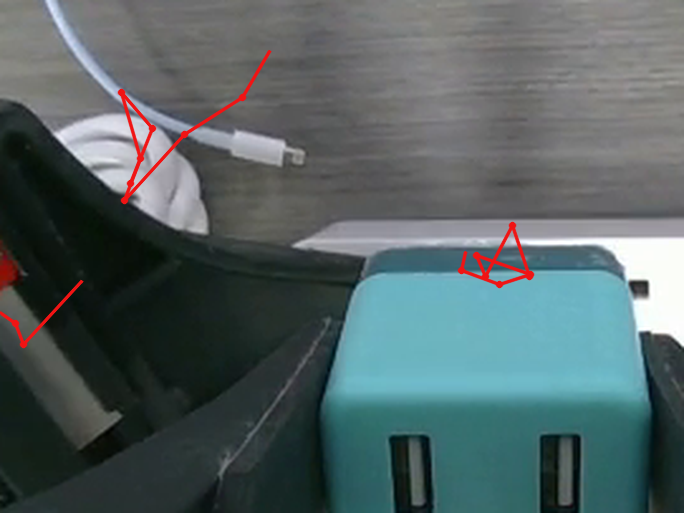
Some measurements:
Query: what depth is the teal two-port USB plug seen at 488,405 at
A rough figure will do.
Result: 11 cm
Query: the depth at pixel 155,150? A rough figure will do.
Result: 28 cm
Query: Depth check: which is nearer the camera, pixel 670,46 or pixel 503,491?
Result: pixel 503,491
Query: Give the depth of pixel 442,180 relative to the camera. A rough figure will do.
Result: 28 cm
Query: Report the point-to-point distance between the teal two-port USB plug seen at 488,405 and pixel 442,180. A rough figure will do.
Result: 17 cm
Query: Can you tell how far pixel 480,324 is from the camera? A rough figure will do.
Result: 13 cm
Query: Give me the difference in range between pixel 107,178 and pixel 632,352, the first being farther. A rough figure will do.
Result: 16 cm
